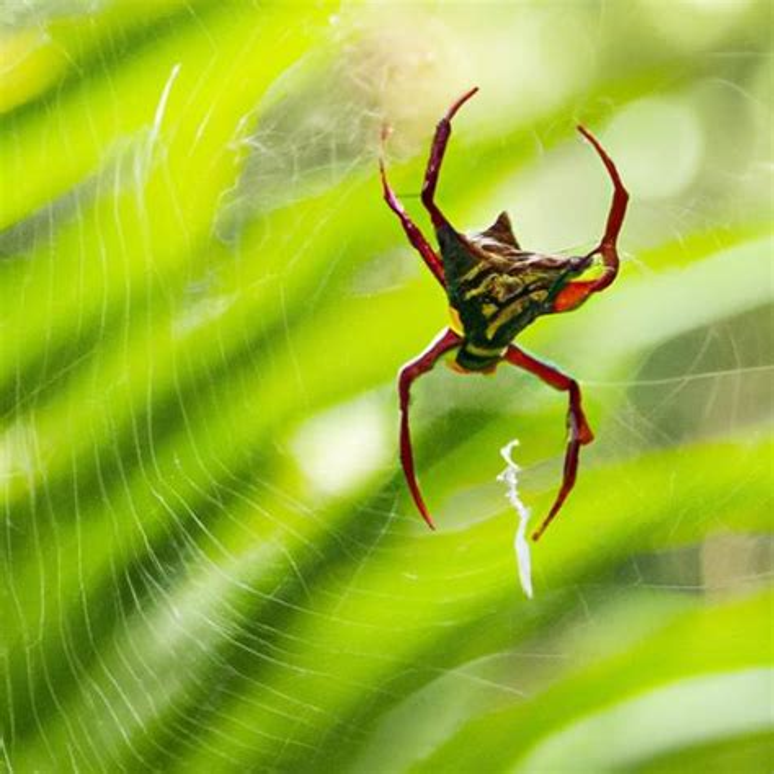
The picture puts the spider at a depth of 0.11 m.
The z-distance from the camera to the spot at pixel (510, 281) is 0.11 m.
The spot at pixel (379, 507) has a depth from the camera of 0.12 m.
